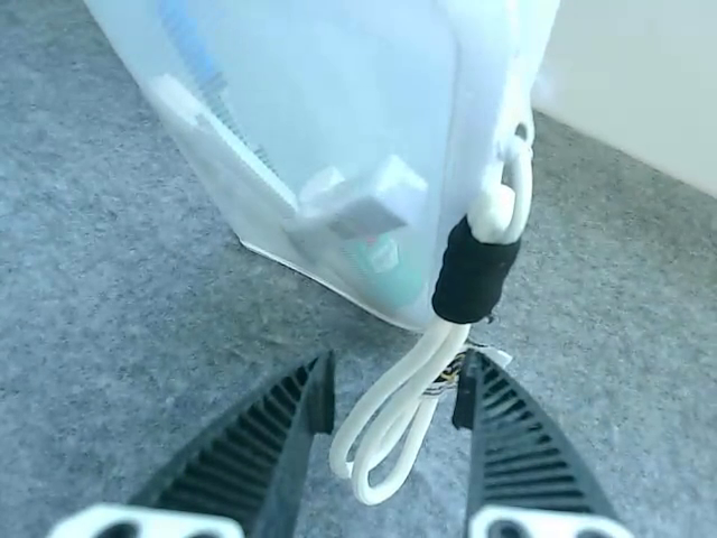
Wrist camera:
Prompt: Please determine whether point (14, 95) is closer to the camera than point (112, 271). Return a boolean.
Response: false

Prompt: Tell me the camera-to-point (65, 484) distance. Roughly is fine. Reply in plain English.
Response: Somewhere near 20 cm.

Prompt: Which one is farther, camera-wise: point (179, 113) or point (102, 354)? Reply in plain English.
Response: Point (102, 354), it's more distant.

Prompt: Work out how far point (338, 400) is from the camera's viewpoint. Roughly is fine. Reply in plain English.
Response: Roughly 24 cm from the viewpoint.

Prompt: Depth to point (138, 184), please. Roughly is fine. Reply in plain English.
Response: Looks like 30 cm.

